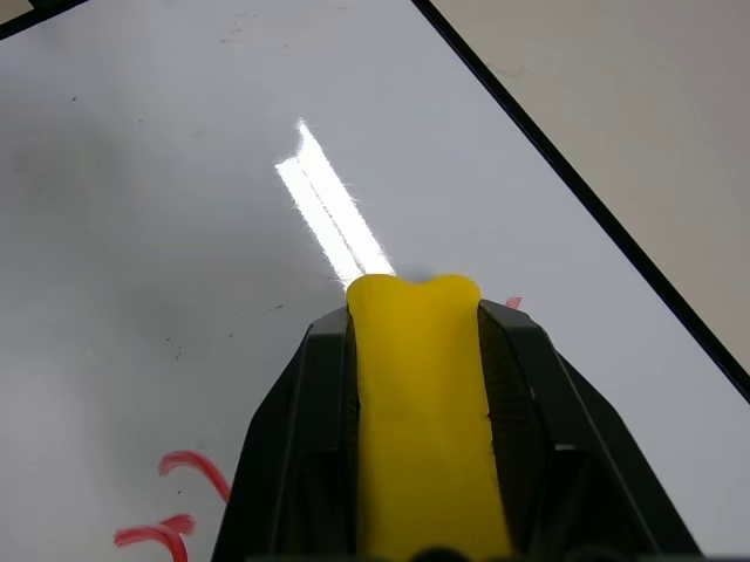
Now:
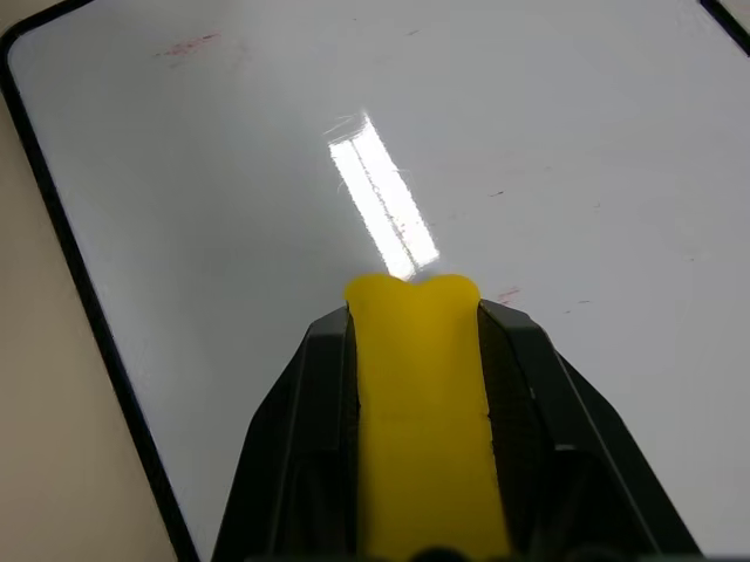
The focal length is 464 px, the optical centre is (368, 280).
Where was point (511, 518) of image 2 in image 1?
on the gripper
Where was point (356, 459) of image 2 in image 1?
on the gripper
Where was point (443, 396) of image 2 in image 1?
moved
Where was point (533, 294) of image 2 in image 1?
hidden
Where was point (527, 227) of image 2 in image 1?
hidden
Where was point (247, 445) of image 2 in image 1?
on the gripper
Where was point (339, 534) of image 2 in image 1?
on the gripper
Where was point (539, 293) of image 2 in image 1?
hidden
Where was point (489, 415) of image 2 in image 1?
on the gripper
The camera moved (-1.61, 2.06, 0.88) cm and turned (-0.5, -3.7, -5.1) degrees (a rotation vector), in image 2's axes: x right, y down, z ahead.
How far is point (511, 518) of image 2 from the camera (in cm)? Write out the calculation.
Same point in image 1: it moves with the camera, so can't triangulate
Depth ≈ 7.2 cm
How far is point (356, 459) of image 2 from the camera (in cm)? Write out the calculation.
Same point in image 1: it moves with the camera, so can't triangulate
Depth ≈ 7.5 cm
